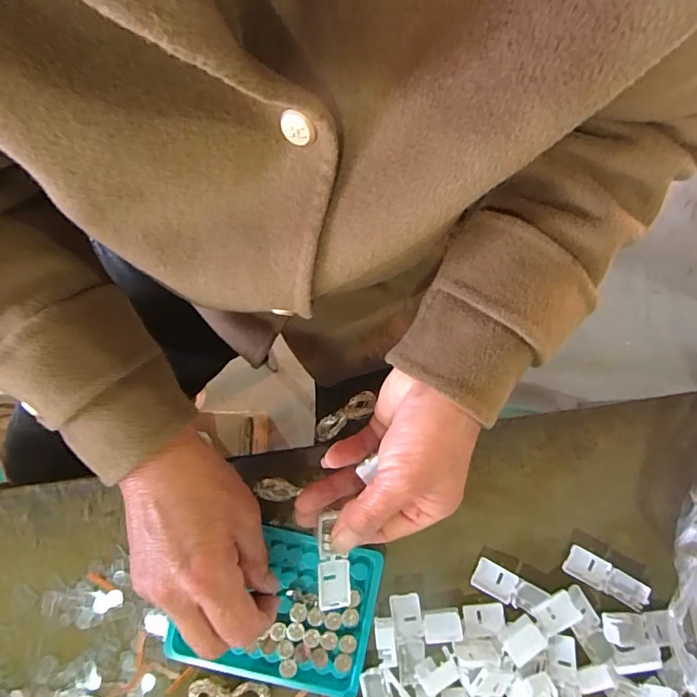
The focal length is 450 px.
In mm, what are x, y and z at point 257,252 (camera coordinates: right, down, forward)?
(-46, -48, 230)

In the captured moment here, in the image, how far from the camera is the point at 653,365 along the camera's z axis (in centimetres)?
104.9

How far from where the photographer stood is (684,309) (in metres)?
1.053

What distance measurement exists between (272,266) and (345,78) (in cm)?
9.0

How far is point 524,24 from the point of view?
150 millimetres

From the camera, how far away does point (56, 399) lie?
24.4 cm

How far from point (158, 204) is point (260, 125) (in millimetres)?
66

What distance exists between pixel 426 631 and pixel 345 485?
0.112 metres

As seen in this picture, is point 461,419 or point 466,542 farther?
point 466,542

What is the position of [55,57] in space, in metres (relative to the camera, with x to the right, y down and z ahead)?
(-0.101, -0.100, 0.156)

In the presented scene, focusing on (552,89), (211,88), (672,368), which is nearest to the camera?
(552,89)

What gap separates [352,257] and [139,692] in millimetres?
313

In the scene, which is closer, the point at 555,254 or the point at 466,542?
the point at 555,254

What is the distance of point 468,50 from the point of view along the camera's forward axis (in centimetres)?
16.4

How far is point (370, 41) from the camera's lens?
6.71 inches

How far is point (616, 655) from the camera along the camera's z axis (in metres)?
0.290

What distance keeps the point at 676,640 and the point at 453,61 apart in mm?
353

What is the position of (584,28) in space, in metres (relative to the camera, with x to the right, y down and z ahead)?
(0.074, -0.100, 0.143)

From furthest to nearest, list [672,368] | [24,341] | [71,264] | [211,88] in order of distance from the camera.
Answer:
[672,368]
[71,264]
[24,341]
[211,88]

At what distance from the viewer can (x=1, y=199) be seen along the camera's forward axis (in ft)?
0.808

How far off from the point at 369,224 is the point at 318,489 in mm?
161

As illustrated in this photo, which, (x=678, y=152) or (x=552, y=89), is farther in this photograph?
(x=678, y=152)

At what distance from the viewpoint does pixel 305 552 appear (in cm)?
31.1
